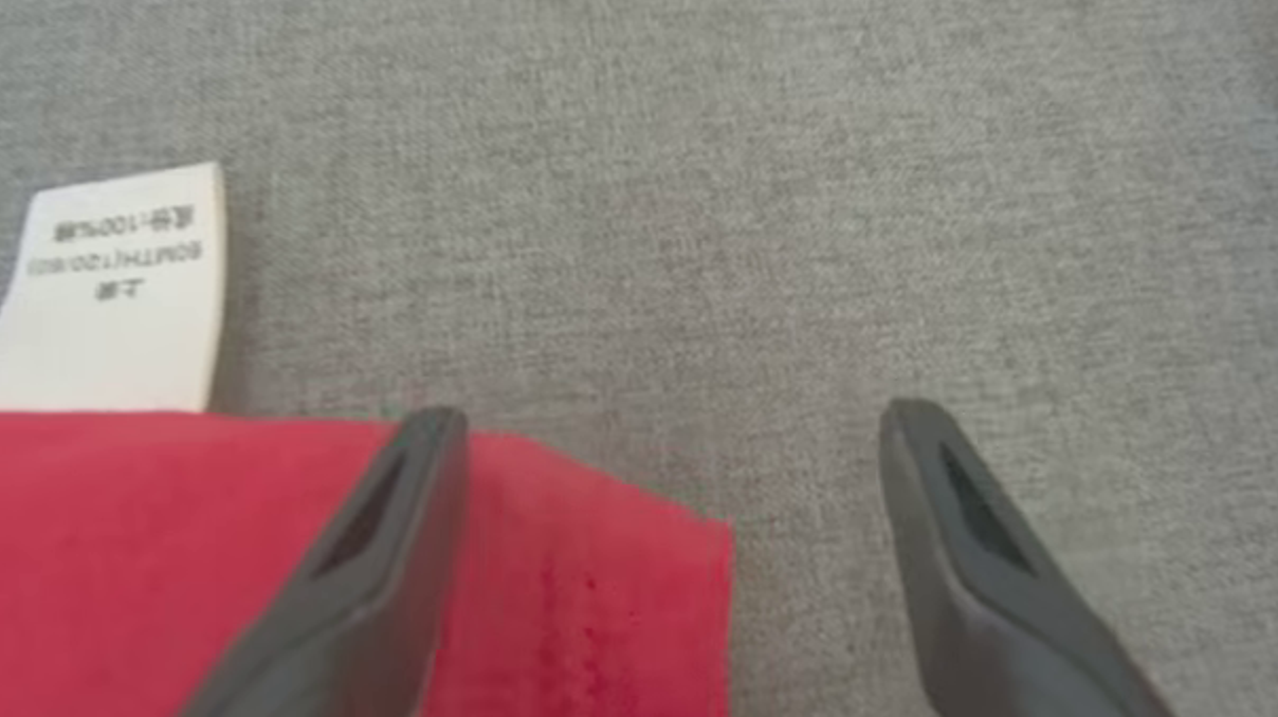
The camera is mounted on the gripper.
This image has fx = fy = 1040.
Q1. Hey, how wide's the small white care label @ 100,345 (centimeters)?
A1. 2.7 centimeters

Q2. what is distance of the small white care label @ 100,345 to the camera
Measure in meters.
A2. 0.121 meters

